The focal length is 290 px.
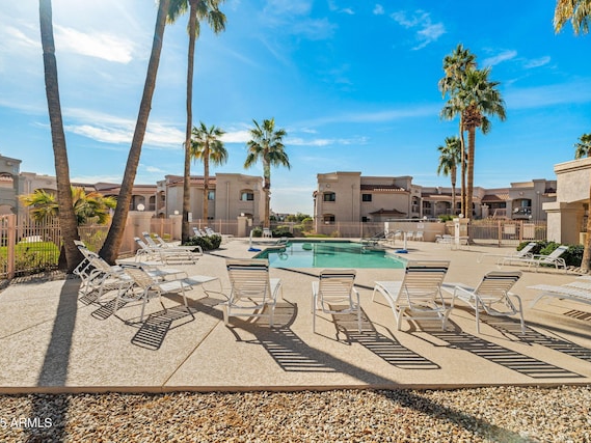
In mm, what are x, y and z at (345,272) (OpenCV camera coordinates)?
(810, 813, 4613)

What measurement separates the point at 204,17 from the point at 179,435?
20333 mm

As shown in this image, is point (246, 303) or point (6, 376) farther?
point (246, 303)

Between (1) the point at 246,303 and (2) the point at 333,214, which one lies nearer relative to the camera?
(1) the point at 246,303

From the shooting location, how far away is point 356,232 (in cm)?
3178

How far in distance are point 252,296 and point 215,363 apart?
4.84 ft

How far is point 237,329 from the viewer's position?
4.61m

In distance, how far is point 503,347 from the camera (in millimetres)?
3849

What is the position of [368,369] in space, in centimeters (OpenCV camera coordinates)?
(84, 170, 330)

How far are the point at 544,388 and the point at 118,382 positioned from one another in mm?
4426

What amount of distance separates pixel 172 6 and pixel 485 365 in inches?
769

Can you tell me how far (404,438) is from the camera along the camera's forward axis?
90.5 inches

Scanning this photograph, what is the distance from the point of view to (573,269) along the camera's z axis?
10.3 m

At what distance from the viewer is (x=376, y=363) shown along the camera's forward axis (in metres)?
3.45

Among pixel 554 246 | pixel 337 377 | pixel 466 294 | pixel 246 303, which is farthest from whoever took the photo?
pixel 554 246

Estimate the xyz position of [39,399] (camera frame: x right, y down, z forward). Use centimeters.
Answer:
(-242, 170, 290)

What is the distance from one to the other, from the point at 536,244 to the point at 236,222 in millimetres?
24701

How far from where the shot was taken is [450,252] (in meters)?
16.3

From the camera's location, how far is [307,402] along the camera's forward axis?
2792mm

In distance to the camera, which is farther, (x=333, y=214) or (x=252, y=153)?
(x=333, y=214)

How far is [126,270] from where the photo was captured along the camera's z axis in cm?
506

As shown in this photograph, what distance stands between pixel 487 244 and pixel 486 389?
2284 centimetres

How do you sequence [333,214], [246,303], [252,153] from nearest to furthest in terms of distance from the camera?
[246,303] → [252,153] → [333,214]
